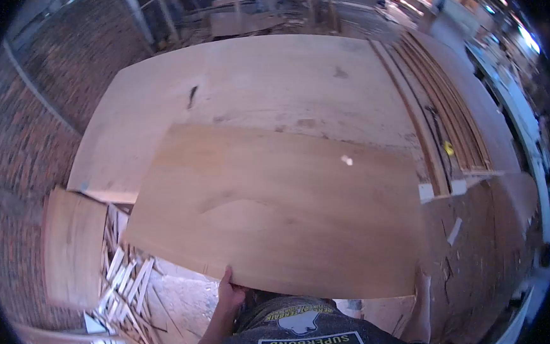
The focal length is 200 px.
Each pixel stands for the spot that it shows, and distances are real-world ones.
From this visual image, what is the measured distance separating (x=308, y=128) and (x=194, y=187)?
0.532 m

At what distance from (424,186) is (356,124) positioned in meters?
0.430

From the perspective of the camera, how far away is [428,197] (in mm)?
642

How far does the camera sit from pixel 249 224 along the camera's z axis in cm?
63.1

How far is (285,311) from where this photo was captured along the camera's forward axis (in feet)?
1.025

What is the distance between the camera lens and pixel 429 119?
0.824 metres

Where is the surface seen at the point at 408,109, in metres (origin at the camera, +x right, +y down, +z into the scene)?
(0.755, -0.352, 0.868)

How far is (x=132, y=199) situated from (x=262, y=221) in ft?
1.969

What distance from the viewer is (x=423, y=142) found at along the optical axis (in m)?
0.772

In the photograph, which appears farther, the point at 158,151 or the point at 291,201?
the point at 158,151

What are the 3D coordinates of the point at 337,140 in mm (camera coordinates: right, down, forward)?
(266, -132, 791)

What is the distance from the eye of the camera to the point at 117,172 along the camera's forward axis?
31.01 inches

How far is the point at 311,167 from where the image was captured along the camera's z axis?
0.728 m

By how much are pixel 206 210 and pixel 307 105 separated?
64.5 cm

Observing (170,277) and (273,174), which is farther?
(170,277)

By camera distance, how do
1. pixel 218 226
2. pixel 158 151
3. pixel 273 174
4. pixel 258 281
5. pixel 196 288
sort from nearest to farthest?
1. pixel 258 281
2. pixel 218 226
3. pixel 273 174
4. pixel 158 151
5. pixel 196 288

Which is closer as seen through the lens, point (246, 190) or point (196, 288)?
point (246, 190)

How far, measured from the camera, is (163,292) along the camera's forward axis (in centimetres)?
116.7

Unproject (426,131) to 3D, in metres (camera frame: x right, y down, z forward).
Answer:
(0.814, -0.218, 0.798)

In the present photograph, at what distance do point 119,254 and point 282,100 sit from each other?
1782 millimetres

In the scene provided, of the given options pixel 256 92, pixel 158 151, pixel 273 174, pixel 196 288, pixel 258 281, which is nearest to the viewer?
pixel 258 281

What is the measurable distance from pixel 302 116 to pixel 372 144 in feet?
1.116

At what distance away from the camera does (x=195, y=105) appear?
923 millimetres
